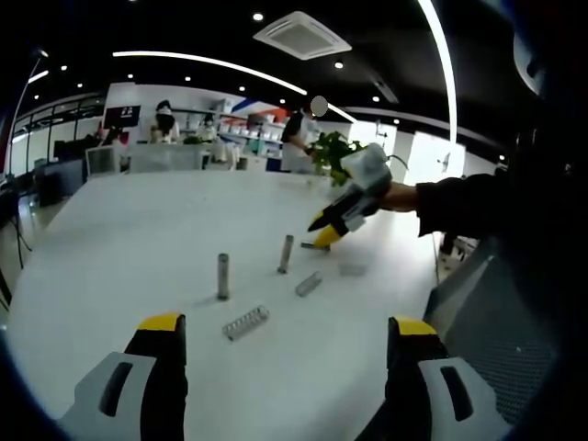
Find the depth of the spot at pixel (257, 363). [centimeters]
about 14.3 cm
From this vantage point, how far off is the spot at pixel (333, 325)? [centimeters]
about 20.4 cm
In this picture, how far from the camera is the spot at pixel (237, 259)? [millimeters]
about 295 mm
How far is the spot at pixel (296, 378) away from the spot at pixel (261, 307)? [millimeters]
about 93 mm
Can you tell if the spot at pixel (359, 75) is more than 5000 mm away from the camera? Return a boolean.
false
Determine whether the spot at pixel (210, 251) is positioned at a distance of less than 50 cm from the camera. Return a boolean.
true
